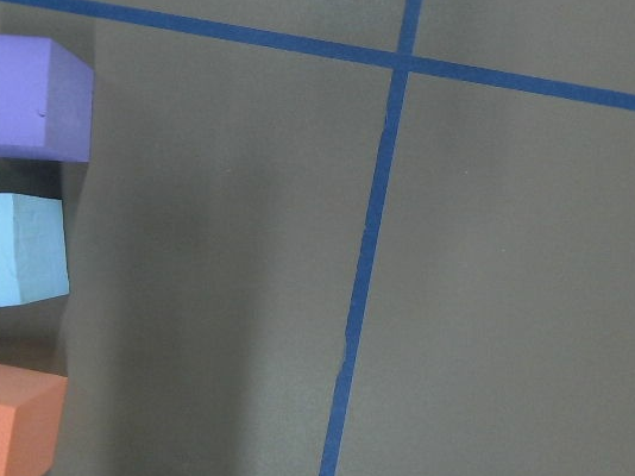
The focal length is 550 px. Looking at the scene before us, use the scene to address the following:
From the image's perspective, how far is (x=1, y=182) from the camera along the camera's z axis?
354mm

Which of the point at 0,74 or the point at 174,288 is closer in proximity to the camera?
the point at 0,74

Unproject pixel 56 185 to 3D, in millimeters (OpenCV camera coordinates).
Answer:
(-170, -34, 354)

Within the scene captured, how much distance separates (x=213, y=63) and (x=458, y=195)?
18.0cm

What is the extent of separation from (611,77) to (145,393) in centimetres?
36.5

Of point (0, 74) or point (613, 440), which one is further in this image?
point (613, 440)

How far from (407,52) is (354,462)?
268mm

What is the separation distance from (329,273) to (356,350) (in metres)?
0.053

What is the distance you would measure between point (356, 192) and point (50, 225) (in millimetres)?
192

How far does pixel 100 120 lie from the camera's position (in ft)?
1.162

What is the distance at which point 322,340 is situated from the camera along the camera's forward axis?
1.171 feet

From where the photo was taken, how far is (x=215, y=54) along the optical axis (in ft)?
1.163

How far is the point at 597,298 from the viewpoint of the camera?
359mm

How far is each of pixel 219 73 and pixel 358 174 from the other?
0.111 meters

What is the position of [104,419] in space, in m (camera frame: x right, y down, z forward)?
(-0.140, 0.119, 0.356)

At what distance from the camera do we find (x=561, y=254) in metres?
0.358

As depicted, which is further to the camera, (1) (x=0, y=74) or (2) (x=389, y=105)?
(2) (x=389, y=105)

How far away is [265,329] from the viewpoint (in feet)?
1.170

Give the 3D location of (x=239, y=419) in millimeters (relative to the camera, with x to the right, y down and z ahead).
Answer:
(-51, 119, 357)

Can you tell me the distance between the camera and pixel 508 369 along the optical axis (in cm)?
35.9

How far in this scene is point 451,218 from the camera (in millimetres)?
357
